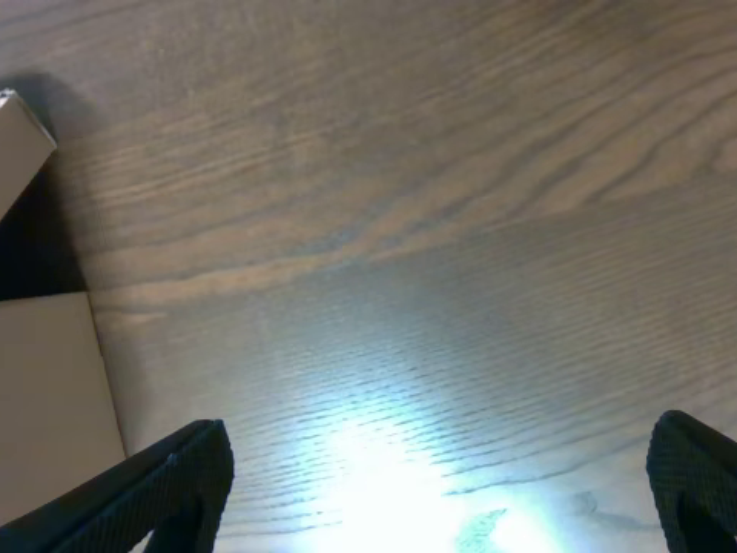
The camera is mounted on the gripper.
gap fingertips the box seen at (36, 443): 30 cm
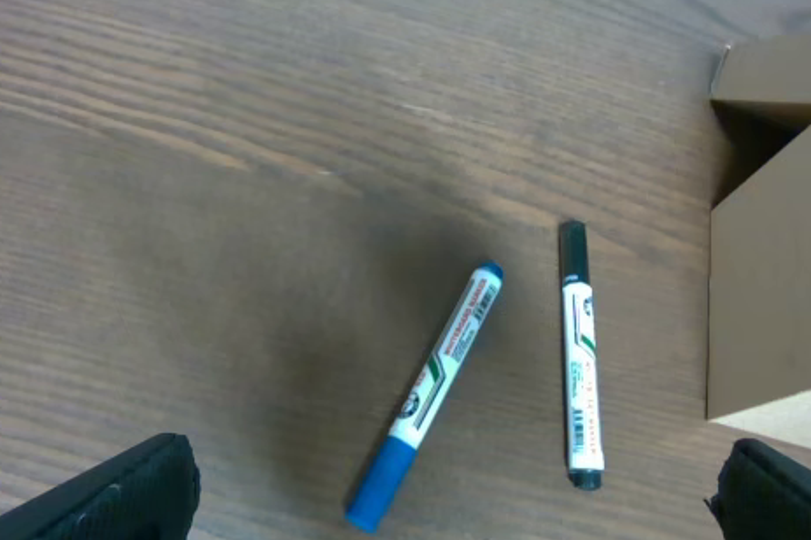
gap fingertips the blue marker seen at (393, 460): 16 cm
